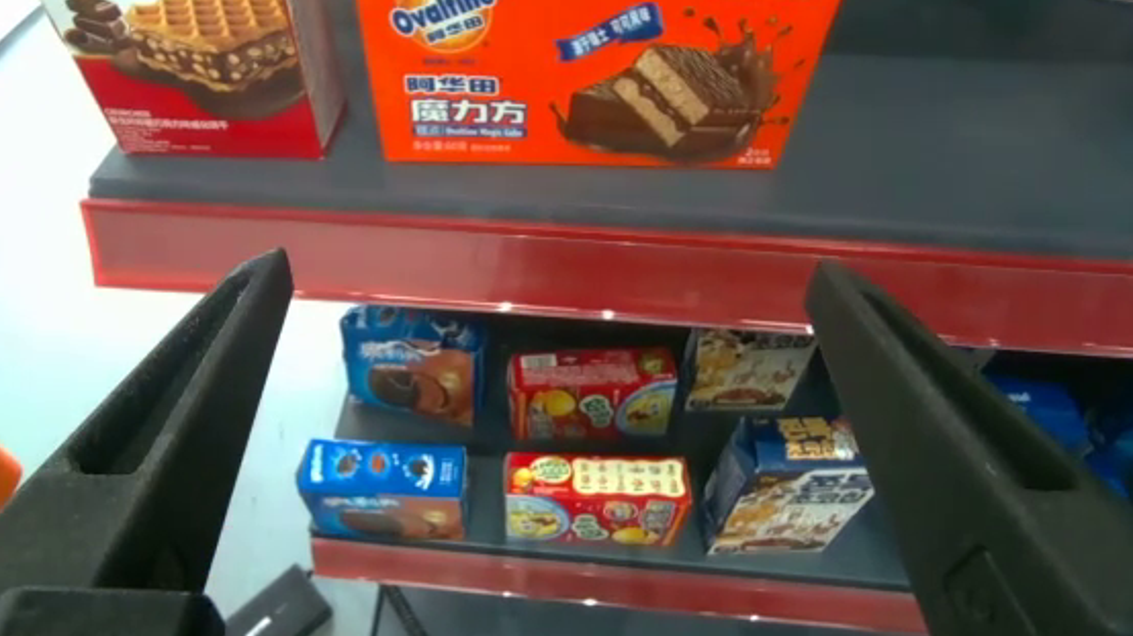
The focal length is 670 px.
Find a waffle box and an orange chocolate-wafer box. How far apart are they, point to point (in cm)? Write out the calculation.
Waffle box: at (191, 33), depth ≈ 26.1 cm
Orange chocolate-wafer box: at (602, 54), depth ≈ 25.4 cm
Offset across the image ≈ 16.1 cm
Depth offset = 26.1 - 25.4 = 0.7 cm
Straight-line distance = √(offset across the image² + depth offset²) = √(16.1² + 0.7²) = 16.1 cm
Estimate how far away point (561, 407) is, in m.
0.64
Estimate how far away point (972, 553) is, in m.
0.08
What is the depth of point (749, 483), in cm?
50.6
